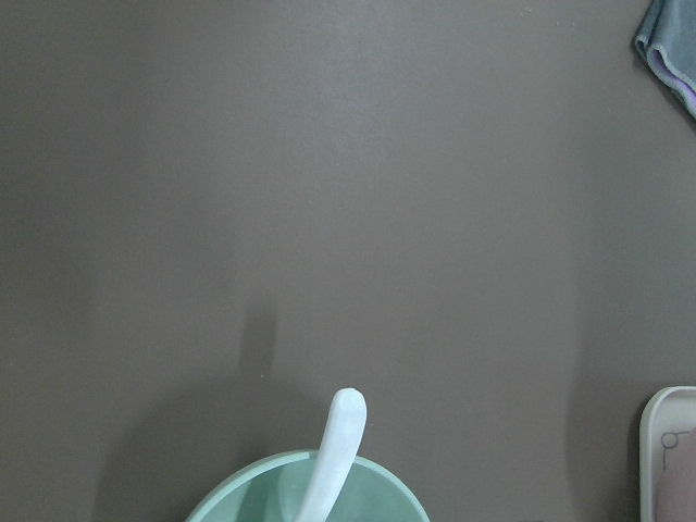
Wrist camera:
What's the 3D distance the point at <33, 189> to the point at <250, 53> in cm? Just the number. 13.5
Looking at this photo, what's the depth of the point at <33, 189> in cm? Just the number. 24.1
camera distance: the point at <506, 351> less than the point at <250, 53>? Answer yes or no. No.
